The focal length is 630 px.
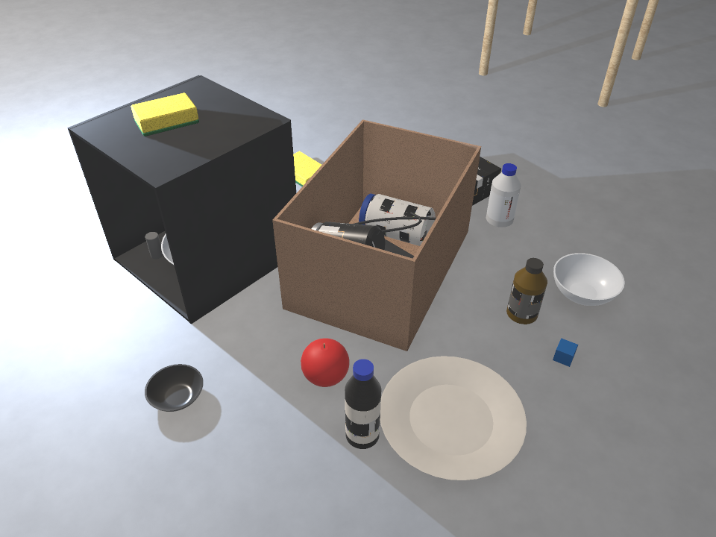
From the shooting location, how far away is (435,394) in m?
1.068

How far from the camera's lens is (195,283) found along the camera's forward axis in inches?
45.25

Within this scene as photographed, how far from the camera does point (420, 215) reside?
51.33 inches

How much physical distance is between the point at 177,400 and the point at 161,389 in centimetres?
3.7

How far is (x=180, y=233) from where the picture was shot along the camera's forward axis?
106.2 cm

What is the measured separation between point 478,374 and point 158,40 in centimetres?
171.5

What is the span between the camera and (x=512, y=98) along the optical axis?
6.128 ft

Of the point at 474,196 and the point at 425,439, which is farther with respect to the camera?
the point at 474,196

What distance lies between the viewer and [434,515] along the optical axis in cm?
91.4

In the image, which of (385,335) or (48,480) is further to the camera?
(385,335)

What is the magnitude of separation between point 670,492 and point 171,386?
0.813 meters

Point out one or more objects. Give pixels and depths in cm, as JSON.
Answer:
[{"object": "jar", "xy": [397, 209], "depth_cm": 131.9}]

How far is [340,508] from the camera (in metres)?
0.922

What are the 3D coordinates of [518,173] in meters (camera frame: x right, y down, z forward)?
(0.404, -0.239, 1.572)

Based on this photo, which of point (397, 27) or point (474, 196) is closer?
point (474, 196)

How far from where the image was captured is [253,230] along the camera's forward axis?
1199mm

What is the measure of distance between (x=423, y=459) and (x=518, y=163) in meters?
0.906

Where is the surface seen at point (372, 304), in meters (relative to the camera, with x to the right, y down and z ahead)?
(0.026, 0.064, 1.103)
